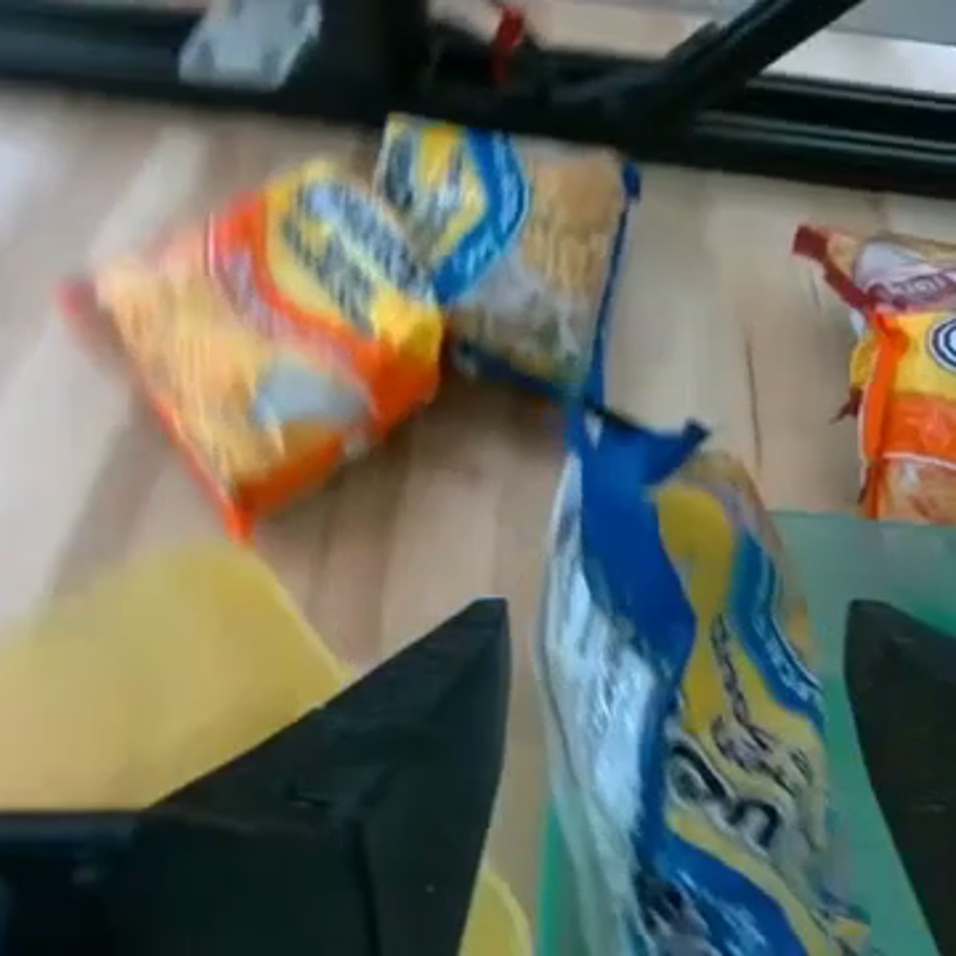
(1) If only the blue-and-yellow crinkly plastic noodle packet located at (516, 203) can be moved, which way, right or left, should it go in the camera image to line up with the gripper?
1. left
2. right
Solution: 2
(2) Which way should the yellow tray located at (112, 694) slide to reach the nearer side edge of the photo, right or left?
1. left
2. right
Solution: 1
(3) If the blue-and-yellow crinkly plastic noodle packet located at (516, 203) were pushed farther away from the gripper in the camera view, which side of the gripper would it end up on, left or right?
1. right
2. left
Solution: 2
